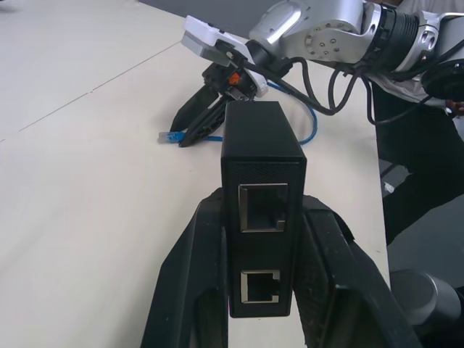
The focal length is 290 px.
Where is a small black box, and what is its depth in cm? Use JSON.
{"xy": [261, 210], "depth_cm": 7.2}
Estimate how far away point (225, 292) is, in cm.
6.2
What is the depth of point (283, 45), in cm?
30.4
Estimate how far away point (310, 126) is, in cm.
41.8
